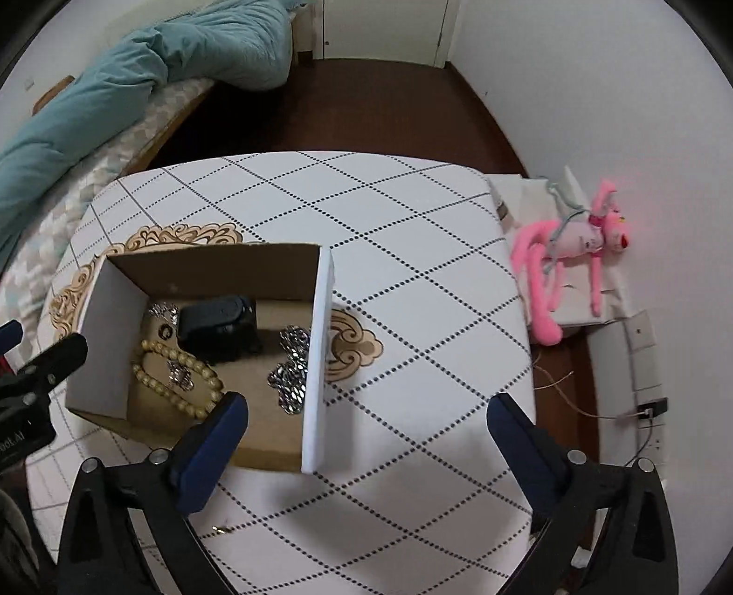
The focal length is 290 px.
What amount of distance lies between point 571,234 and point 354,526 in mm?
676

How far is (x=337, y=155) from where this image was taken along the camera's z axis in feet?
0.985

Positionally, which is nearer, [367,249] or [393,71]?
[367,249]

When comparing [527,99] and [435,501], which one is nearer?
[435,501]

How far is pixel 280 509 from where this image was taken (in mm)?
151

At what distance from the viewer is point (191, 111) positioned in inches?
22.68

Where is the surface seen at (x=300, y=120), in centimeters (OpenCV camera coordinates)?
(-28.8, -78.4, 107.5)

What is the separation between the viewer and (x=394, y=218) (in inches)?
10.33

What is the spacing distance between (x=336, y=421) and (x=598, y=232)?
0.673 metres

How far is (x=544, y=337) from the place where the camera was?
43.8cm

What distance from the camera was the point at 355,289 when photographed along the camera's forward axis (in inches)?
8.95

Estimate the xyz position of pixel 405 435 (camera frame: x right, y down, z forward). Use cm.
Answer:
(2.7, 9.5, 18.1)

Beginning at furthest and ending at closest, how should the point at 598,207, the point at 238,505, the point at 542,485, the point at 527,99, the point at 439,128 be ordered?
the point at 439,128 > the point at 527,99 > the point at 598,207 > the point at 238,505 > the point at 542,485

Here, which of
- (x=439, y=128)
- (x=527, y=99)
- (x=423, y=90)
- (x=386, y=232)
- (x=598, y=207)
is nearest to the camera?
(x=386, y=232)

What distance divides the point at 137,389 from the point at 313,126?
47.04 inches

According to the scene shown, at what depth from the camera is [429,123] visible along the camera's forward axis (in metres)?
1.127

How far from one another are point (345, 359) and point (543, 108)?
3.540ft

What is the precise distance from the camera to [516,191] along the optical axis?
2.064 feet

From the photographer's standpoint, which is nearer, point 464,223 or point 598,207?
point 464,223

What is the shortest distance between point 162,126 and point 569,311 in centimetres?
97.6

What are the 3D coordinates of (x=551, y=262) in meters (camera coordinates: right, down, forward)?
(0.428, -0.088, 0.565)

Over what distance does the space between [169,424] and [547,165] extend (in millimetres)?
1114

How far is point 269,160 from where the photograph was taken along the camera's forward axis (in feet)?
0.961
